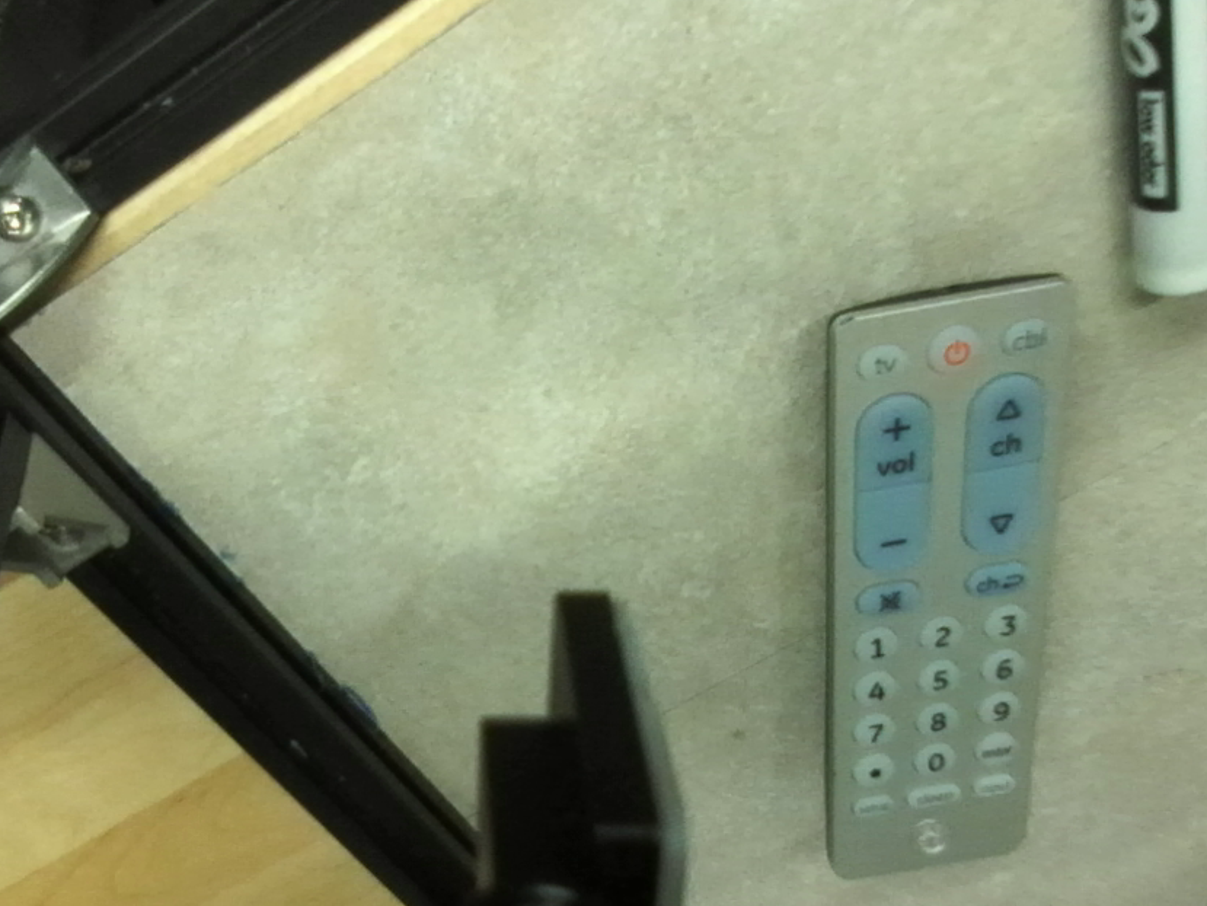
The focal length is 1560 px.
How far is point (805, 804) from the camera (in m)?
0.41
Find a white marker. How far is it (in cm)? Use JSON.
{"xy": [1190, 19], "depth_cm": 27.3}
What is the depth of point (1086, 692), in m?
0.39
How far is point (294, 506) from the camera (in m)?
0.34
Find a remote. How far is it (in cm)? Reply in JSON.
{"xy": [947, 363], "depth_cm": 30.8}
